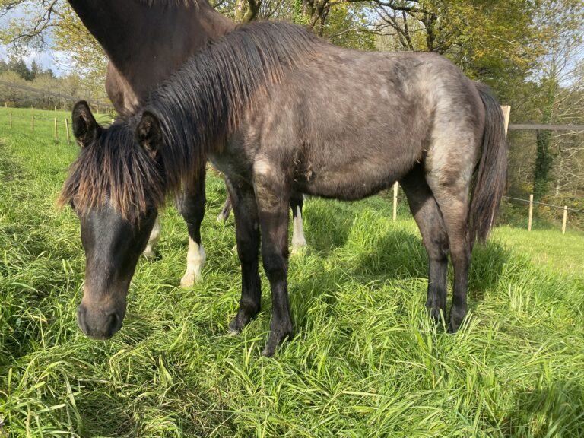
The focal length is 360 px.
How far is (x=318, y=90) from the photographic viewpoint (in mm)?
2553

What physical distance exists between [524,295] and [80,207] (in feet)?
11.8

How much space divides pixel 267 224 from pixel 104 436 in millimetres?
1441

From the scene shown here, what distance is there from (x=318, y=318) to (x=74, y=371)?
5.23 ft

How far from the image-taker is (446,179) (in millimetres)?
2799

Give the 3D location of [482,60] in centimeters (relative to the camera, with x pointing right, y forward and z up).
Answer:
(827, 1573, 688)

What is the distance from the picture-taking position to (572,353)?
7.73 feet

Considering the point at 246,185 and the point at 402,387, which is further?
the point at 246,185

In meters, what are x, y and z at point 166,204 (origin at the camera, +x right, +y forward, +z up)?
(-0.69, 1.98, 0.08)

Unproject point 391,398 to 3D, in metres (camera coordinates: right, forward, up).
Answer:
(0.52, 1.89, -0.94)

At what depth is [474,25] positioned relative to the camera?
13.8m

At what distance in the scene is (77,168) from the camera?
1.74 m

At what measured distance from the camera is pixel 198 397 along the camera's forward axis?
6.58 feet

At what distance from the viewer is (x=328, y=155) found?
8.41ft

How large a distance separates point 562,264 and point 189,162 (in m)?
6.76

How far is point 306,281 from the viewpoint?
11.4ft

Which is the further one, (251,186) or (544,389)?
(251,186)

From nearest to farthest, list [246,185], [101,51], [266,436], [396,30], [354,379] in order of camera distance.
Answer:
[266,436]
[354,379]
[246,185]
[101,51]
[396,30]

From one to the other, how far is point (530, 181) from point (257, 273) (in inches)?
945

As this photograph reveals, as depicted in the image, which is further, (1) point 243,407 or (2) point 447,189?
(2) point 447,189

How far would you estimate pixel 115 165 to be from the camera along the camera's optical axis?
1701 millimetres

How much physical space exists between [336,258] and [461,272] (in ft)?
5.61

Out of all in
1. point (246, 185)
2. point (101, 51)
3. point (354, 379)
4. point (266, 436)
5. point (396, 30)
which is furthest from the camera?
point (396, 30)
